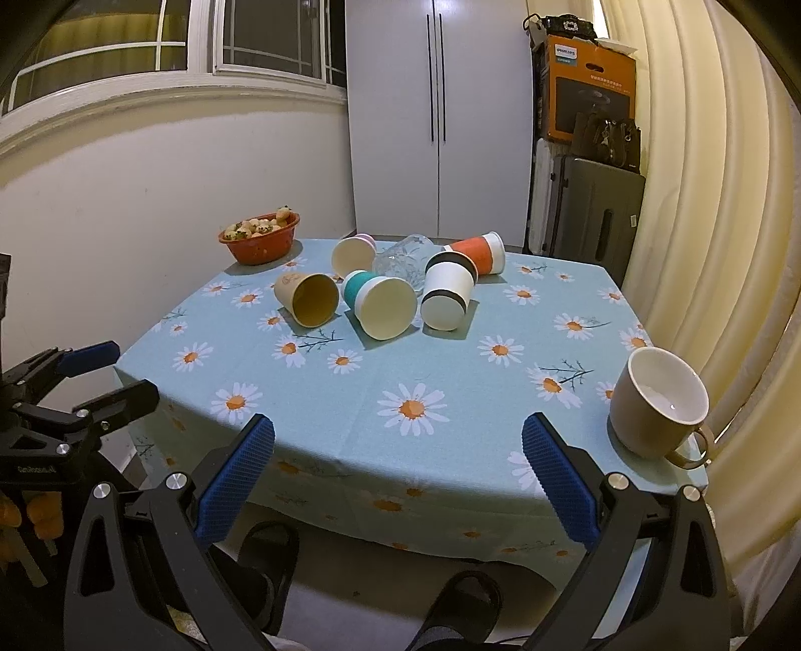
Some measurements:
Depth estimate for the tan mug located at [646, 423], please. (in mm) Tell me briefly.
Roughly 180 millimeters.
What's the depth to the black-banded paper cup located at [451, 274]? (in mm) Tell me briefly.
Roughly 371 millimeters.
Set the gripper width for the black-banded paper cup located at [451, 274]: how wide is it? (in mm) Tell me briefly.
Something like 58 millimeters.
What's the distance between the black-banded paper cup located at [451, 274] and the tan mug located at [646, 423]? (in mm) Answer in a sentence.
They're about 276 millimeters apart.
